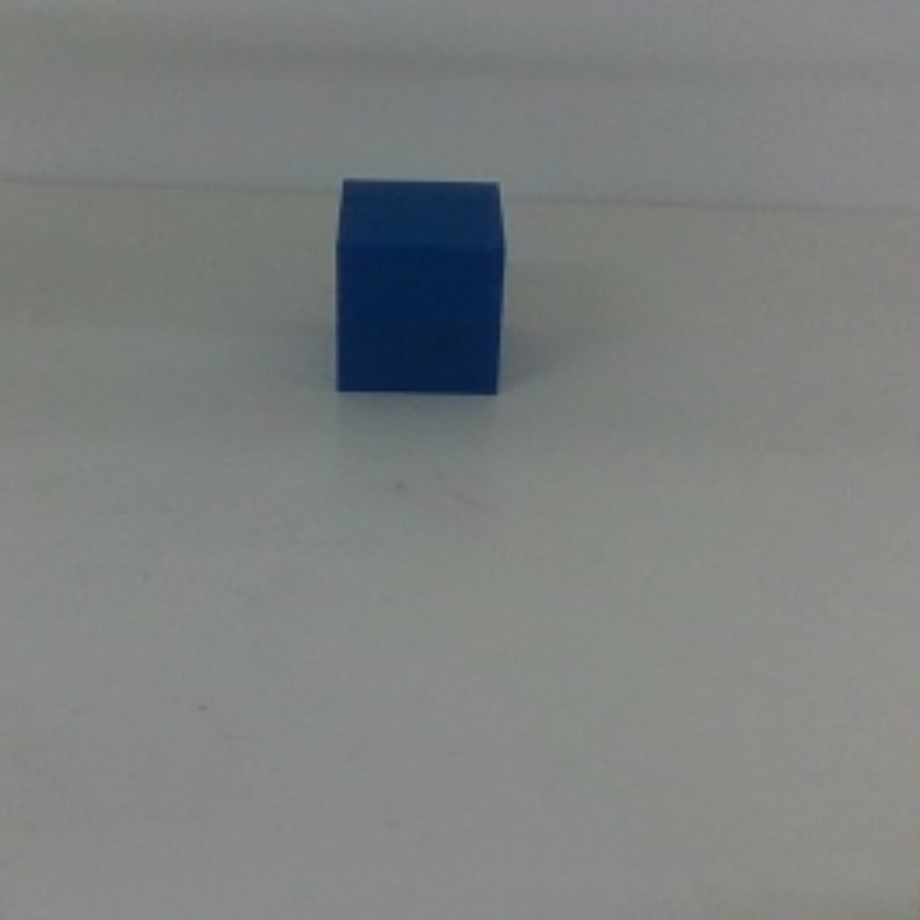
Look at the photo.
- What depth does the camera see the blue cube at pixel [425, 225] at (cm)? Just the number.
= 47.7
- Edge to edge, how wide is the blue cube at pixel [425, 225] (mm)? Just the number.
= 49
